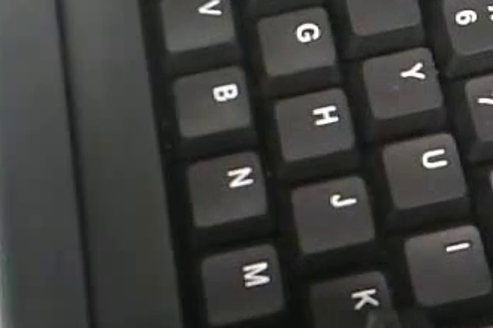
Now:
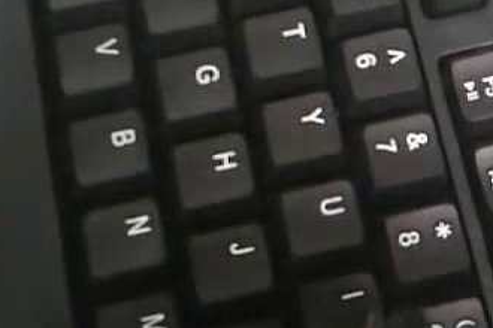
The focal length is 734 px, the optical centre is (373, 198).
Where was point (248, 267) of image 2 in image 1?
[349, 219]
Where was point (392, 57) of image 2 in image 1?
[492, 13]
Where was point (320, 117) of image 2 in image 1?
[420, 72]
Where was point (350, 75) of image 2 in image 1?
[450, 31]
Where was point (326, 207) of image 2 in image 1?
[428, 160]
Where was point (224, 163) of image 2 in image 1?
[325, 117]
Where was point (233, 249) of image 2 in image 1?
[335, 201]
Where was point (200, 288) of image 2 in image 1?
[302, 239]
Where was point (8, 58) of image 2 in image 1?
[114, 19]
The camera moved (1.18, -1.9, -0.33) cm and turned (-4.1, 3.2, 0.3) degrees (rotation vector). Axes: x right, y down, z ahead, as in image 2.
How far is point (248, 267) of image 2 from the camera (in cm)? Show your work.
Match in image 1: (349, 219)
Lens distortion: small
Corrected for the turn = (349, 219) rotated by (4.1, -3.2, -0.3) degrees = (308, 167)
Disparity in y = 167 − 267 = -100 px
Pixels from centre = 167 − 198 = -31 px
Depth = (focal length × move down − pixels from centre × move ahead) / disparity = (734 × (-1.9) − (-31) × (-0.33)) / (-100) = (-1394.6 − 10.23) / (-100) = -1404.83 / (-100) = 14.0 cm
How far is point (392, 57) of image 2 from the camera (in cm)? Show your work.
Match in image 1: (492, 13)
Lens distortion: small
Corrected for the turn = (492, 13) rotated by (4.1, -3.2, -0.3) degrees = (451, -43)
Disparity in y = -43 − 57 = -100 px
Pixels from centre = -43 − 198 = -241 px
Depth = (focal length × move down − pixels from centre × move ahead) / disparity = (734 × (-1.9) − (-241) × (-0.33)) / (-100) = (-1394.6 − 79.53) / (-100) = -1474.13 / (-100) = 14.7 cm
